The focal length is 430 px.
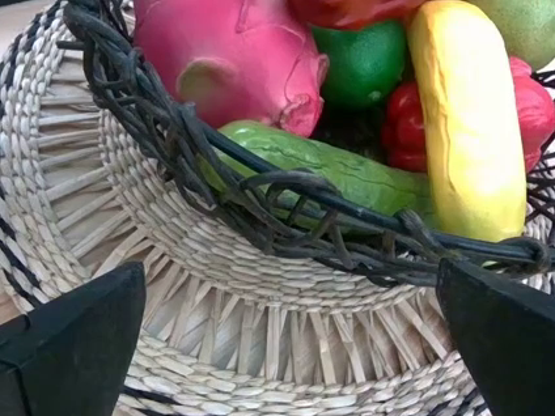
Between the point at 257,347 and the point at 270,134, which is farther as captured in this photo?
the point at 257,347

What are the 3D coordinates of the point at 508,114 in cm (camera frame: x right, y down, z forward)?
(9.8, -4.0, 18.5)

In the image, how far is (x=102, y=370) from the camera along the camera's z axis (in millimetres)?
81

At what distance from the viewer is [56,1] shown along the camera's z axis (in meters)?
0.285

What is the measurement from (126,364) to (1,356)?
3.8cm

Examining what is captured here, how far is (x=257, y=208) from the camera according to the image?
139 mm

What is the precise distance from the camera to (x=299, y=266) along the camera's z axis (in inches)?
9.01

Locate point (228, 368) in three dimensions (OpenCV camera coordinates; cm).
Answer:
(-2.3, 7.4, 19.6)

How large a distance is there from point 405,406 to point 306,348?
0.173ft

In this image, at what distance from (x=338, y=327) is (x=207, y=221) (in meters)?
0.088

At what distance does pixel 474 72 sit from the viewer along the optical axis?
7.38 inches

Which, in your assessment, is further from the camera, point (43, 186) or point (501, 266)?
point (43, 186)

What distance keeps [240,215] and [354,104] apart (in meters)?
0.111

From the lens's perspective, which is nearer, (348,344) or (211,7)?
(211,7)

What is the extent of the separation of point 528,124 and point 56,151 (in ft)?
0.818

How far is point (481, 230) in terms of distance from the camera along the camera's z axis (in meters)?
0.172

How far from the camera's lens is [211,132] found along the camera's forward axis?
128 millimetres

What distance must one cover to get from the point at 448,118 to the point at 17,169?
8.28 inches

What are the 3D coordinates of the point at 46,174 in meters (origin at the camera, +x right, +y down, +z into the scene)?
(-0.124, -0.018, 0.220)

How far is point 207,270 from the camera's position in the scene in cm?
21.6

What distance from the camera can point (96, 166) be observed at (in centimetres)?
23.0
